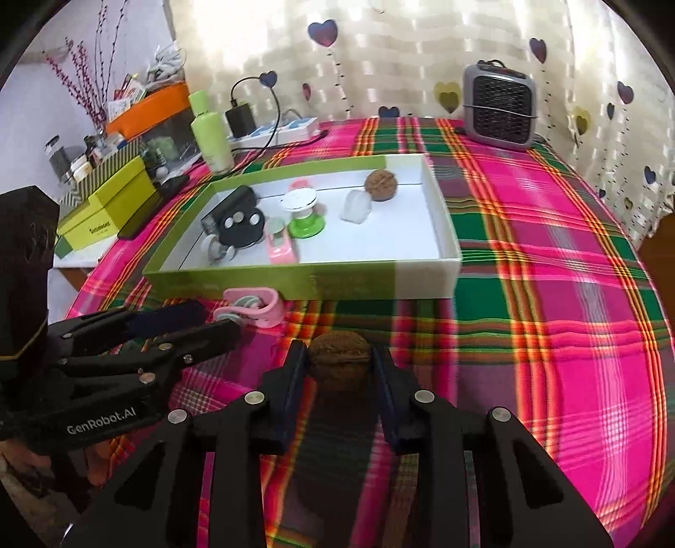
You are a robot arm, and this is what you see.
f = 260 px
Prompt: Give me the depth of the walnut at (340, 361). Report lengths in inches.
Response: 4.2in

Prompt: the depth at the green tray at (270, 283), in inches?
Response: 6.4in

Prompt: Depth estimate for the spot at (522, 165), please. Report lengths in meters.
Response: 0.262m

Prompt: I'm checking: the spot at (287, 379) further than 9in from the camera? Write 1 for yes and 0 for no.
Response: 0

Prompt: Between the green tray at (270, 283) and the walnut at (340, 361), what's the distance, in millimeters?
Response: 79mm

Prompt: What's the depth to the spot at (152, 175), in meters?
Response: 0.499m

